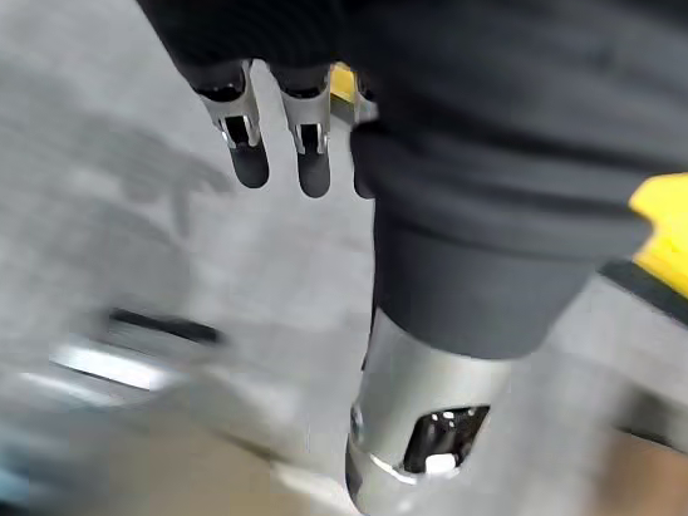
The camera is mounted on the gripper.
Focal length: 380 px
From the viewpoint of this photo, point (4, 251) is 39.8 cm away.
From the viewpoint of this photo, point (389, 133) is 6.4 cm away.
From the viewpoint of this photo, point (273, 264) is 48.9 cm away.
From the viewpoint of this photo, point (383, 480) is 10.7 cm away.
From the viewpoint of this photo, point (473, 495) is 56.7 cm away.
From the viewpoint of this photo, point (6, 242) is 40.0 cm away.
